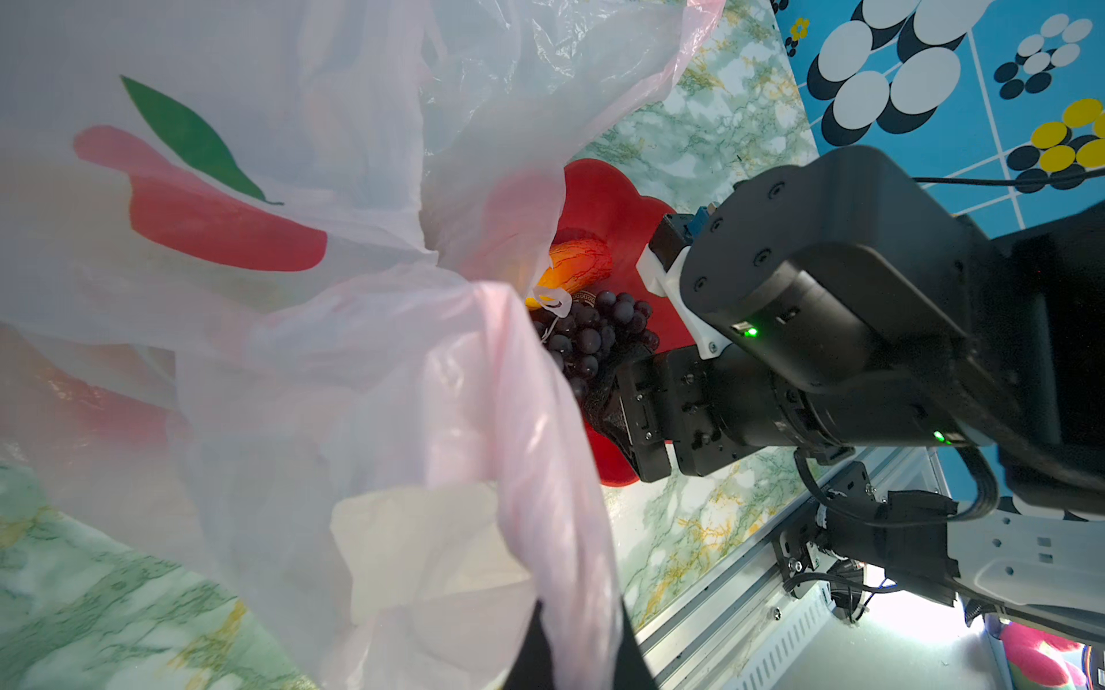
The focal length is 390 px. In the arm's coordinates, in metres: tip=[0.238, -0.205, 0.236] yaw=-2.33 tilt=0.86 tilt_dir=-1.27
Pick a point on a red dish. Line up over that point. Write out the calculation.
Red dish: at (619, 217)
Where the gripper would land: (422, 469)
Offset right in the picture ~ 0.154 m
Offset up in the picture ~ 0.211 m
Picture right, in the arm's axes = (cos(yaw), sin(yaw)) = (cos(-2.33), sin(-2.33)) = (-0.688, -0.725)
Picture up, in the arm's axes = (-sin(yaw), cos(yaw)) = (0.725, -0.688)
Move = offset right * picture right + offset up * picture up = 0.154 * (-0.688, -0.725) + 0.211 * (0.725, -0.688) = (0.047, -0.257) m
Target = tip + move = (0.238, -0.205) + (0.047, -0.257) = (0.285, -0.462) m
Length of the move = sqrt(0.047**2 + (-0.257)**2) = 0.261 m
Lined up to begin with (within 0.02 m)? 0.261 >= 0.02, so no
